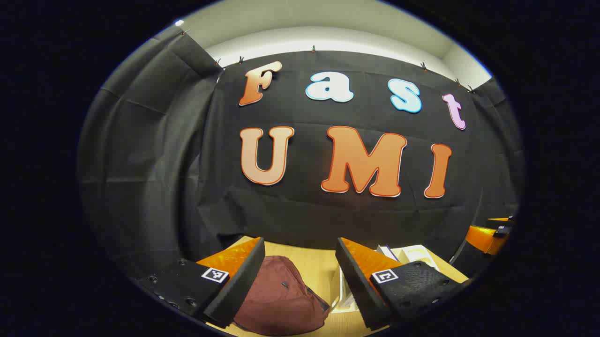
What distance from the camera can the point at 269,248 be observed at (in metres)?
0.72

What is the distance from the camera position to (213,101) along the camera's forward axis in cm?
70.1

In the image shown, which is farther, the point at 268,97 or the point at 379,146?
the point at 268,97

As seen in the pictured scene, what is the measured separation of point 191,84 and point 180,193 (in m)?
0.73

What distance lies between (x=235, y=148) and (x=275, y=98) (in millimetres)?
360

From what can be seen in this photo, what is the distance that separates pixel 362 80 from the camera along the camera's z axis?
0.56 m

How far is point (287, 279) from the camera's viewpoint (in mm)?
387

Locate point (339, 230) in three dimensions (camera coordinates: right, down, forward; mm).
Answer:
(201, 330, 678)

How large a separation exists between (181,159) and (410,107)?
1152 millimetres

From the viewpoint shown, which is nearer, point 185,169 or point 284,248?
point 185,169

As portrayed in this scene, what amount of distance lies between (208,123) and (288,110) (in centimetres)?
46.0

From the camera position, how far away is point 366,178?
0.61 metres

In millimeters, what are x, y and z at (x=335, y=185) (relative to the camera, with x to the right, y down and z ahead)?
(161, 69, 642)

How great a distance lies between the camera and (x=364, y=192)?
621 millimetres

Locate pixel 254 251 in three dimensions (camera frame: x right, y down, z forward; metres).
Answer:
(-0.038, 0.077, 0.107)

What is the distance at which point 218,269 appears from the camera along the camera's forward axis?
0.07 m

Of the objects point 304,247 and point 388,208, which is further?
point 304,247

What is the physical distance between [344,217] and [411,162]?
43.6 centimetres

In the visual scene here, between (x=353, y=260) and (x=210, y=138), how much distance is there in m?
0.86

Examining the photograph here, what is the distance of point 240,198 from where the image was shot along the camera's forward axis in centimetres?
76.3

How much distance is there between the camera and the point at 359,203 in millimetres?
634
